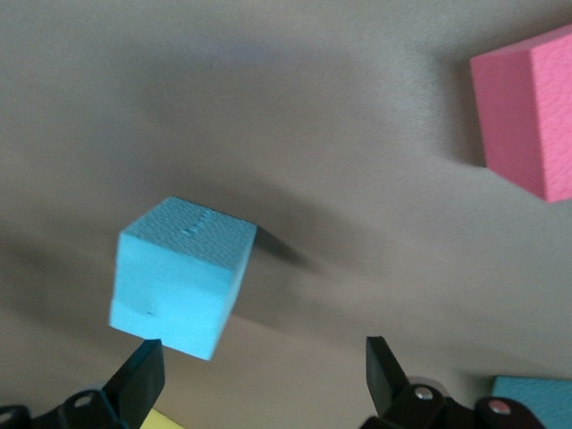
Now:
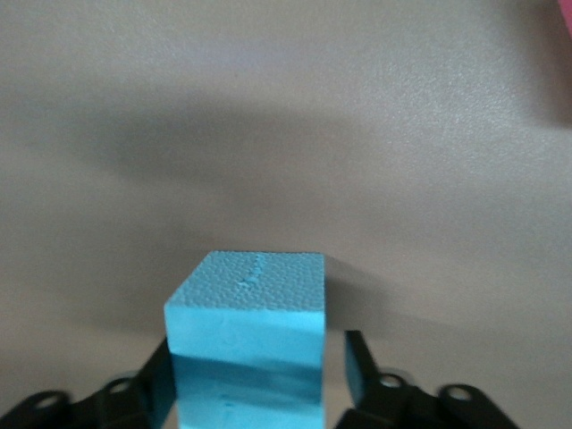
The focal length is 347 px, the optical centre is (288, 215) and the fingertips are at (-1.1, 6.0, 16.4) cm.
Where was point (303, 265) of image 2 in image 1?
[237, 231]
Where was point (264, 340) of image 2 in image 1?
[189, 280]
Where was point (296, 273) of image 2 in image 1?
[229, 235]
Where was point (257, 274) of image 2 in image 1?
[199, 228]
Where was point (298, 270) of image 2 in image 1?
[232, 234]
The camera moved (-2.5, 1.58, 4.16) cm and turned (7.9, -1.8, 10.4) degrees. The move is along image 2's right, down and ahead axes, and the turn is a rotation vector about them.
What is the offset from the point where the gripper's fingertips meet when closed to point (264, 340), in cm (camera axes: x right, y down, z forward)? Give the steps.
Same point in image 1: (189, 280)
Lens distortion: small
Corrected for the turn = (189, 280) rotated by (-7.9, 1.8, -10.4) degrees = (215, 347)
Shift in x = 215 - 264 = -49 px
Pixels from centre = 215 - 288 = -73 px
Depth = (focal length * move right - pixels from centre * move ahead) / shift = (347 * (-2.5) - (-73) * 4.16) / (-49) = (-867.5 - (-303.68)) / (-49) = -563.82 / (-49) = 11.5 cm
Right of the camera = (x - centre x) * depth / focal length = (264 - 288) * 11.5 / 347 = -0.8 cm
Down from the camera = (y - centre y) * depth / focal length = (340 - 215) * 11.5 / 347 = 4.1 cm
From the fingertips = (right, down, depth) - fingertips = (-0.8, 4.1, 11.5) - (-1.1, 6.0, 16.4) = (0.3, -1.9, -4.9) cm
Is that point where the fingertips would close? no
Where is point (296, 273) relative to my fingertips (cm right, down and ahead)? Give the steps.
Same point in image 1: (229, 235)
Lens distortion: small
Corrected for the turn = (229, 235) rotated by (-7.9, 1.8, -10.4) degrees = (248, 293)
Shift in x = 248 - 296 = -48 px
Pixels from centre = 248 - 288 = -40 px
Depth = (focal length * move right - pixels from centre * move ahead) / shift = (347 * (-2.5) - (-40) * 4.16) / (-48) = (-867.5 - (-166.4)) / (-48) = -701.1 / (-48) = 14.6 cm
Right of the camera = (x - centre x) * depth / focal length = (296 - 288) * 14.6 / 347 = 0.3 cm
Down from the camera = (y - centre y) * depth / focal length = (273 - 215) * 14.6 / 347 = 2.4 cm
From the fingertips = (right, down, depth) - fingertips = (0.3, 2.4, 14.6) - (-1.1, 6.0, 16.4) = (1.4, -3.6, -1.8) cm
Is that point where the fingertips would close? no
